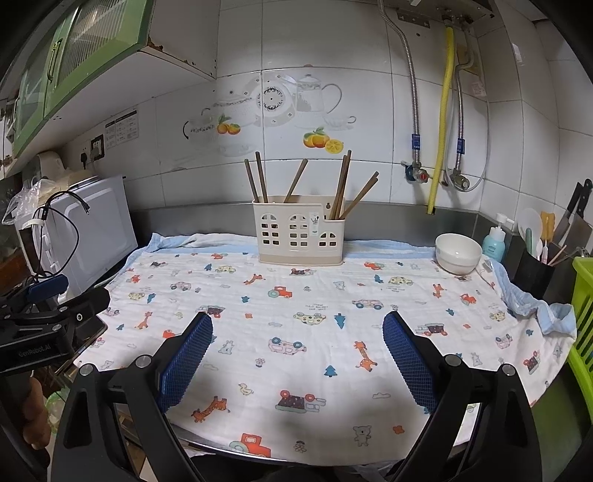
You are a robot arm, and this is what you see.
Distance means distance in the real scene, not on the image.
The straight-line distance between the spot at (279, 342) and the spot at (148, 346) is 22 centimetres.
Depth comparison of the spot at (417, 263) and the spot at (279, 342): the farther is the spot at (417, 263).
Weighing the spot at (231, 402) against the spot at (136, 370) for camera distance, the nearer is the spot at (136, 370).
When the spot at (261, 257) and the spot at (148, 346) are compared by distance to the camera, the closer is the spot at (148, 346).
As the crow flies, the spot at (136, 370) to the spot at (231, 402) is 21 centimetres.
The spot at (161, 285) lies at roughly 44 centimetres from the camera.
